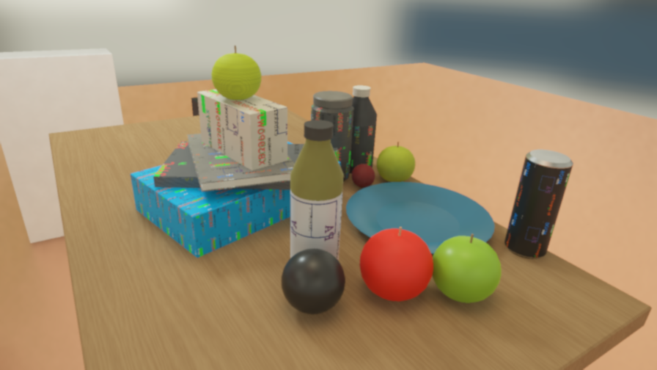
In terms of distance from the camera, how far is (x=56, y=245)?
1.899m

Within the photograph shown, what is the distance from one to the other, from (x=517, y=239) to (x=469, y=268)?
15.1 centimetres

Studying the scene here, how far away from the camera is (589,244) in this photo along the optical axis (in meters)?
2.083

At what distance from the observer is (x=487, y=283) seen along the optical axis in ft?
1.476

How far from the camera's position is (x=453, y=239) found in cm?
48.0

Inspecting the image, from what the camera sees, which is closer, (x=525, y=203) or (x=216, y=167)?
(x=525, y=203)

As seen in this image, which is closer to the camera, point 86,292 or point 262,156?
point 86,292

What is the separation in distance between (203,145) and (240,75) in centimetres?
14.3

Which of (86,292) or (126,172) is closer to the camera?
(86,292)

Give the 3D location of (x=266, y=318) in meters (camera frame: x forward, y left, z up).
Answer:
(0.448, 0.064, -0.137)

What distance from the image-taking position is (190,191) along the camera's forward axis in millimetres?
571

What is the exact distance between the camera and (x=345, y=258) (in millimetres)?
552

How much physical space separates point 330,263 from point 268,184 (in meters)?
0.187

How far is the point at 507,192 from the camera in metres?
2.566

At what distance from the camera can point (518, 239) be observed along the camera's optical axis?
1.841 feet

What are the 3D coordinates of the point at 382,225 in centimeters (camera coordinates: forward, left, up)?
(62.2, -7.7, -5.7)

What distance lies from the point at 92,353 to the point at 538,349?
0.420 meters
